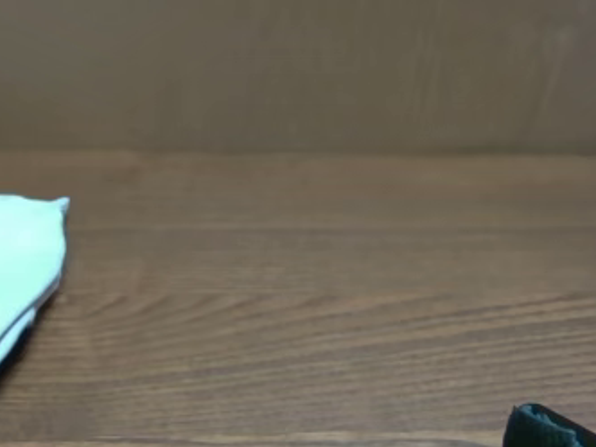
Find the depth of the brown wall at (282, 20). [cm] Answer in a sentence.
Answer: Seen from the camera, the brown wall at (282, 20) lies at a depth of 54.8 centimetres.
Judging from the image, how far is the brown wall at (282, 20) from the surface at (429, 76)? [cm] Answer in a sentence.
Answer: Measured point to point, the brown wall at (282, 20) and the surface at (429, 76) are 16.4 centimetres apart.
For the surface at (160, 103) and the surface at (591, 408), which is farther from the camera? Answer in a sentence.
Answer: Comparing the surface at (160, 103) with the surface at (591, 408), the object at greater depth is the surface at (160, 103).
Compute the depth of the surface at (569, 372) in camera coordinates. [cm] Answer in a sentence.
Answer: The surface at (569, 372) appears at a camera distance of 36.9 centimetres.
Where along the depth axis is the surface at (429, 76), counting from the camera? [cm] Answer in a sentence.
Answer: From the viewpoint of this photo, the surface at (429, 76) is 60.7 centimetres away.
For this image, is the surface at (571, 218) less than 40 centimetres away from the camera? Return a boolean.
Answer: false
